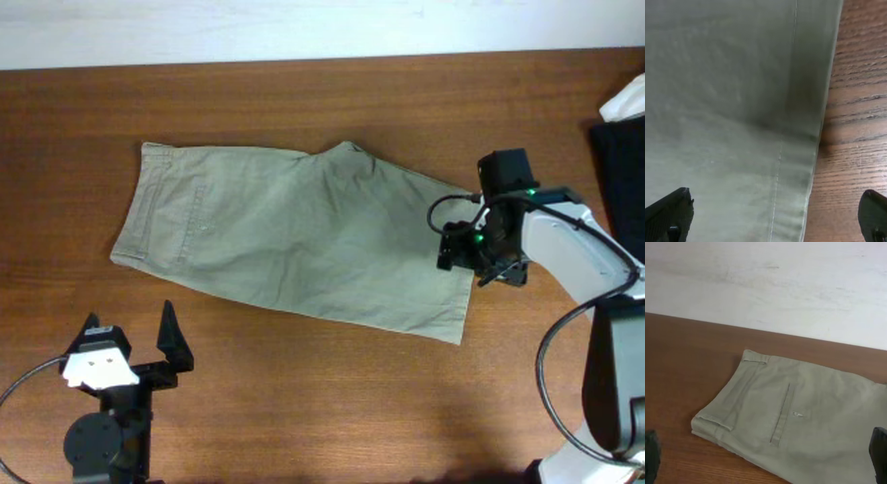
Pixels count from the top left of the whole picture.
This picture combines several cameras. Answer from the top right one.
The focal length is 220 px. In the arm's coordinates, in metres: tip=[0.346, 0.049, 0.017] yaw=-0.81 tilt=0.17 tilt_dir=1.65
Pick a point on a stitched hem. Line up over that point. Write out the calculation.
Stitched hem: pixel (784, 134)
Where the gripper would land: (782, 164)
Offset right in the picture: about 0.001 m
Offset up in the picture: about 0.018 m
Picture right, in the arm's axes = (cos(yaw), sin(yaw)) = (cos(-0.81), sin(-0.81)) = (0.689, -0.724)
Picture up, in the arm's axes = (-sin(yaw), cos(yaw)) = (0.724, 0.689)
Move = offset right * picture right + offset up * picture up = 0.001 * (0.689, -0.724) + 0.018 * (0.724, 0.689) = (0.014, 0.012) m
New position = tip + move = (0.346, 0.049) + (0.014, 0.012) = (0.360, 0.061) m
Length of the move = sqrt(0.014^2 + 0.012^2) = 0.018 m
Lined up to begin with (within 0.02 m)? 0.018 < 0.02, so yes
